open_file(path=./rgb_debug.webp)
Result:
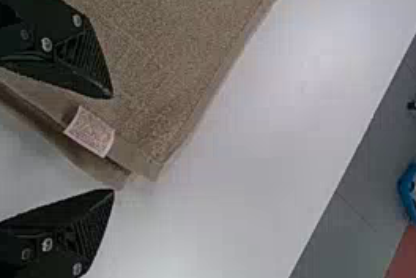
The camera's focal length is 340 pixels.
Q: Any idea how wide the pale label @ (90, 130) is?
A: About 26mm across.
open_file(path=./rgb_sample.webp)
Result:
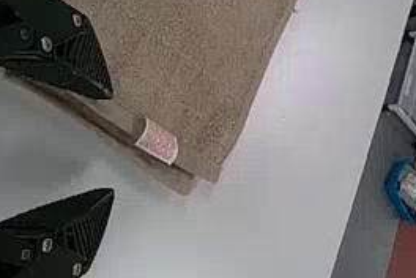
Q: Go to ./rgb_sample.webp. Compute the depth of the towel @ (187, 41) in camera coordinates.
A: Looks like 246mm.
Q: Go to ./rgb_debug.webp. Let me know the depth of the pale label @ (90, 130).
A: Around 200mm.
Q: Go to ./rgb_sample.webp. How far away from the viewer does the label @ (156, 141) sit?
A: Looks like 209mm.
